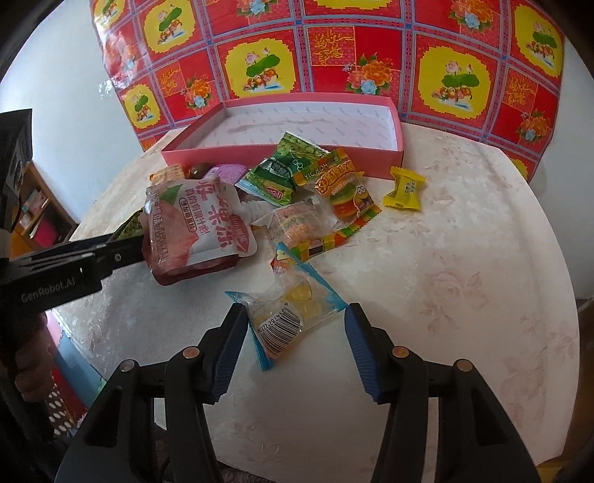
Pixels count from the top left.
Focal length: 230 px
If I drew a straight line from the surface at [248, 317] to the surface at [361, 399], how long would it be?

Approx. 8 centimeters.

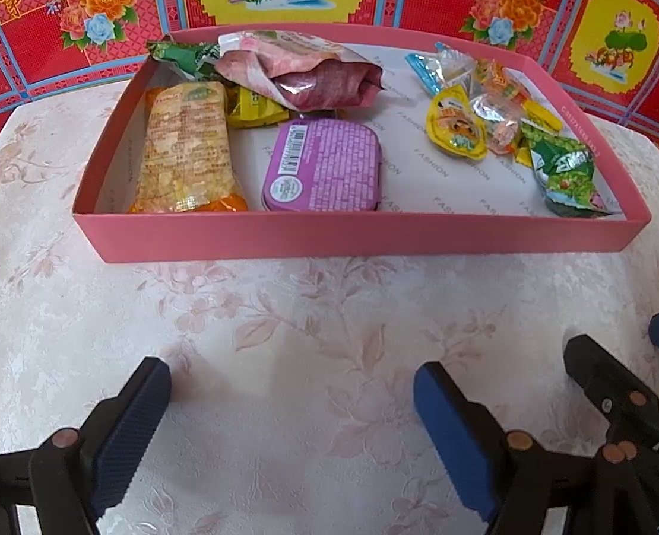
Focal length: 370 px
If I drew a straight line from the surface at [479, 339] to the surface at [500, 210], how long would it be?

Approx. 7 centimeters.

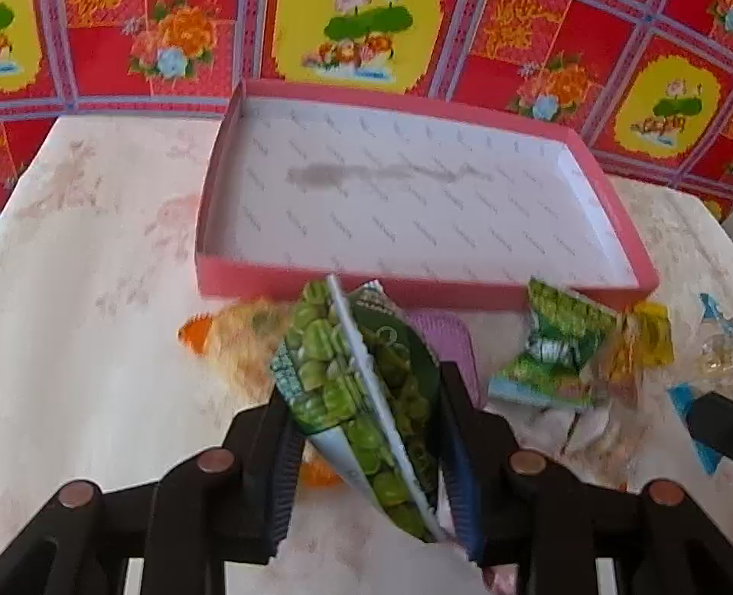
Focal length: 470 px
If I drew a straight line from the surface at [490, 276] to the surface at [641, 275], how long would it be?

Approx. 11 centimeters.

